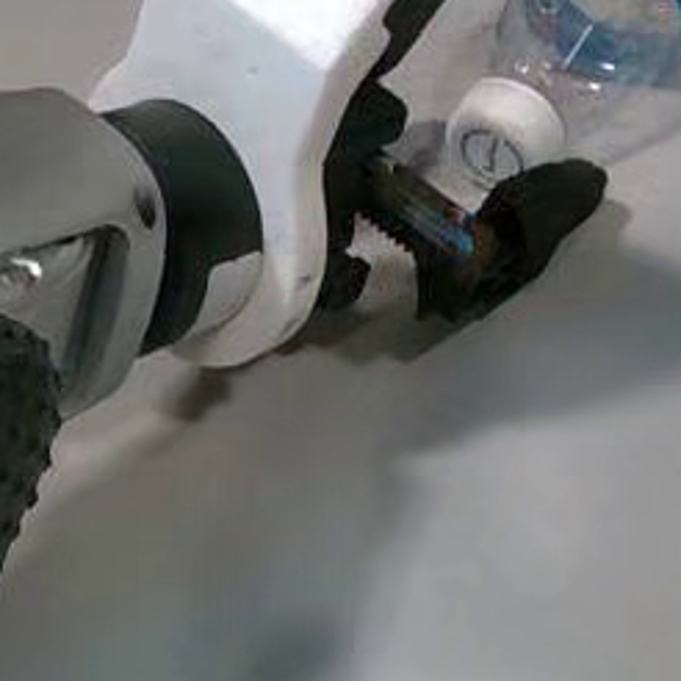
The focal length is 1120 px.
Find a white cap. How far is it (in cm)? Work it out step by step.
Location: (505, 128)
Edge pixels: (467, 169), (541, 95)
Span in pixels = √((541 − 467)² + (169 − 95)²) = 105 px
True span ≈ 2.8 cm
Distance from the camera = focal length × true span / span in pixels = 1120 × 2.8 / 105 = 29.9 cm
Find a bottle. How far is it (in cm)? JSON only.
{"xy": [599, 17], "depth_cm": 33.0}
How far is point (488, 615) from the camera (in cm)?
20.9
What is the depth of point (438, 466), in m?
0.238
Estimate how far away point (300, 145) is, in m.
0.216
